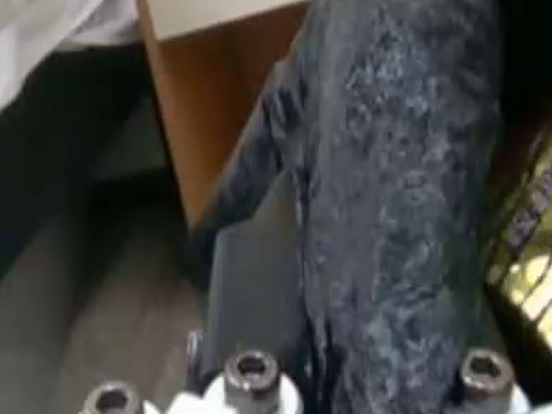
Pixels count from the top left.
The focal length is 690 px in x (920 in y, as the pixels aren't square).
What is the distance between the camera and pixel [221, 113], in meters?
It's about 0.901 m away.
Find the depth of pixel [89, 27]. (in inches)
Estimated at 27.4 in.
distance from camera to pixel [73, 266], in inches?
Its depth is about 37.0 in.
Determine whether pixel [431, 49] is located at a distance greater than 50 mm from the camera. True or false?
True.
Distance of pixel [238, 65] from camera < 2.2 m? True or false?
True.
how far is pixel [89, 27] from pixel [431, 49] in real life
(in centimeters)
Roughly 63.5 cm in a straight line.
